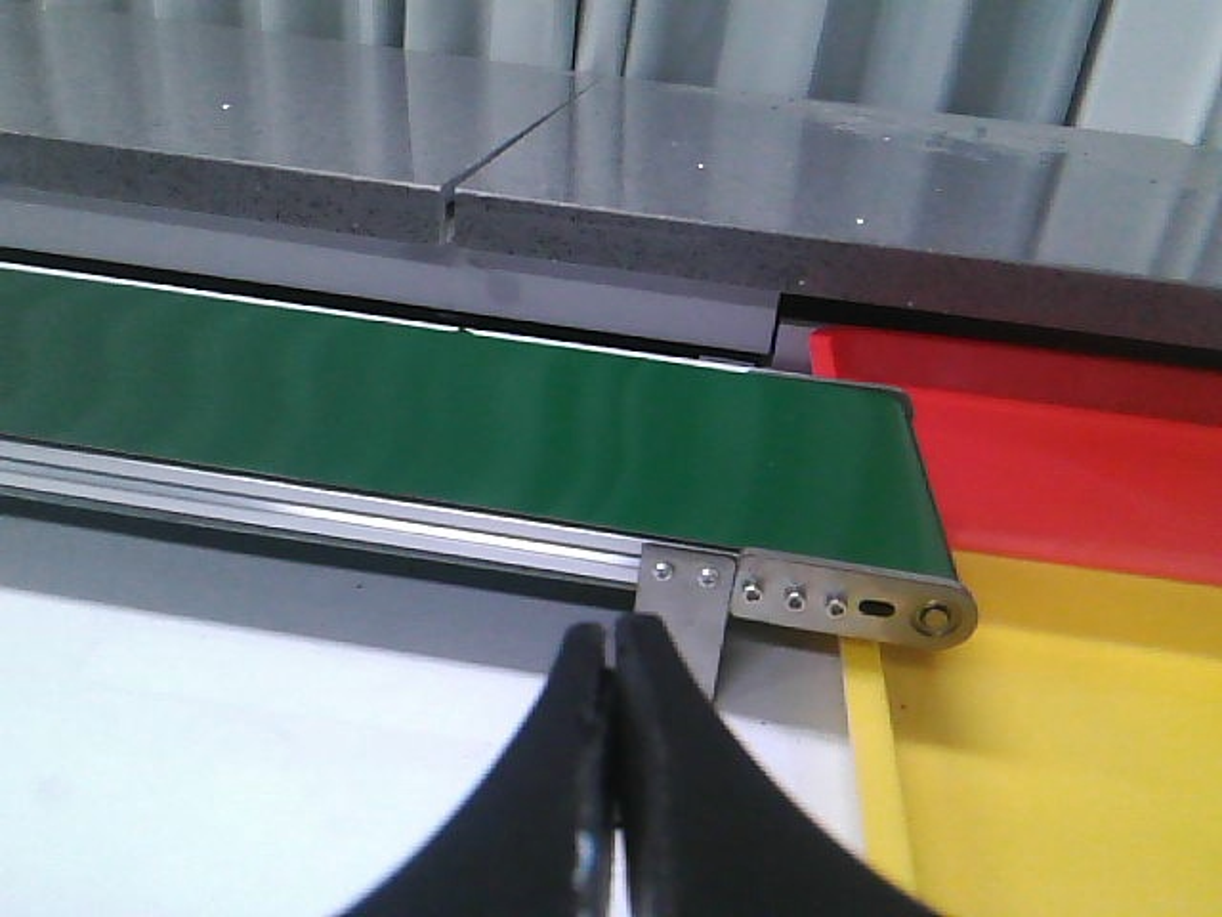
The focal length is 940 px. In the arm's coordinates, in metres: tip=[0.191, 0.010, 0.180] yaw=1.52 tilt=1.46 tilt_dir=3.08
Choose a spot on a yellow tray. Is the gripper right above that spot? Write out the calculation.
Yellow tray: at (1041, 759)
Where the gripper would land: below the image
Error right in the image ≈ 0.162 m
Error up in the image ≈ 0.162 m
Image right, in the arm's axes = (cos(yaw), sin(yaw)) = (cos(1.52), sin(1.52)) = (0.051, 0.999)
Image up, in the arm's axes = (-sin(yaw), cos(yaw)) = (-0.999, 0.051)
Move = error right · image right + error up · image up = 0.162 · (0.051, 0.999) + 0.162 · (-0.999, 0.051) = (-0.154, 0.170) m
New position = tip + move = (0.191, 0.010) + (-0.154, 0.170) = (0.037, 0.180) m
Distance to move = √((-0.154)² + 0.170²) = 0.229 m
Lined up (within 0.02 m)? 0.229 ≥ 0.02, so no
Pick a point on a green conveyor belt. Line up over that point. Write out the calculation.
Green conveyor belt: at (541, 430)
Where the gripper would land: below the image
Error right in the image ≈ -0.026 m
Error up in the image ≈ 0.256 m
Image right, in the arm's axes = (cos(yaw), sin(yaw)) = (cos(1.52), sin(1.52)) = (0.051, 0.999)
Image up, in the arm's axes = (-sin(yaw), cos(yaw)) = (-0.999, 0.051)
Move = error right · image right + error up · image up = -0.026 · (0.051, 0.999) + 0.256 · (-0.999, 0.051) = (-0.257, -0.013) m
New position = tip + move = (0.191, 0.010) + (-0.257, -0.013) = (-0.066, -0.003) m
Distance to move = √((-0.257)² + (-0.013)²) = 0.257 m
Already lined up (within 0.02 m)? 0.257 ≥ 0.02, so no
